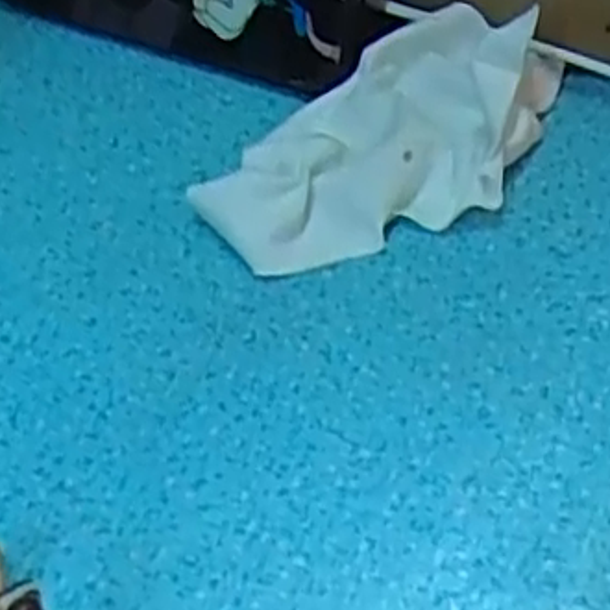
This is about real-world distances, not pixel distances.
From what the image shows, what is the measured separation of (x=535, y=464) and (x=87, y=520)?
105 mm

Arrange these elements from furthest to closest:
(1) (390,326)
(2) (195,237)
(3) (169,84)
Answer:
(3) (169,84) → (2) (195,237) → (1) (390,326)

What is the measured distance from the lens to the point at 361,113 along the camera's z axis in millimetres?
332

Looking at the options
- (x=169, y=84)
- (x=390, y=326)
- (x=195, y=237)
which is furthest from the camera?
(x=169, y=84)

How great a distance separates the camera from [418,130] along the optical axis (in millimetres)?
316

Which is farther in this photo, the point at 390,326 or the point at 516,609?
the point at 390,326

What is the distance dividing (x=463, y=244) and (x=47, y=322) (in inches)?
4.59

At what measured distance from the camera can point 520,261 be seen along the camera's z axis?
29.9 centimetres

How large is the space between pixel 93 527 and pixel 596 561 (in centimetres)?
11.4

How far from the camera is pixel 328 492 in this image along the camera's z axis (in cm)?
25.7

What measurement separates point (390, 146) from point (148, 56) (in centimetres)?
11.1

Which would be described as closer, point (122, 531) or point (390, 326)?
point (122, 531)

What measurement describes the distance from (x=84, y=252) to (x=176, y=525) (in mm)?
98

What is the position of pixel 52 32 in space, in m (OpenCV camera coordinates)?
(-0.092, -0.100, 0.399)

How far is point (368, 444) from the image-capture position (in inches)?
10.40

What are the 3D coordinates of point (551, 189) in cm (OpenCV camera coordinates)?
(7.2, -3.4, 31.6)

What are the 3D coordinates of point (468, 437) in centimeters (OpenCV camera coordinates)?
(3.9, 3.2, 26.3)

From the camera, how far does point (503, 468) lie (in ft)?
0.839

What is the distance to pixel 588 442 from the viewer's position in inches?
10.11

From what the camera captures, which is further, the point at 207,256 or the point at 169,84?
the point at 169,84

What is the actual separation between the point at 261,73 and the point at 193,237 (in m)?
0.076

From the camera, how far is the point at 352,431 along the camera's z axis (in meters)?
0.267

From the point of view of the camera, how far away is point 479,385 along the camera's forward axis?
0.272 m
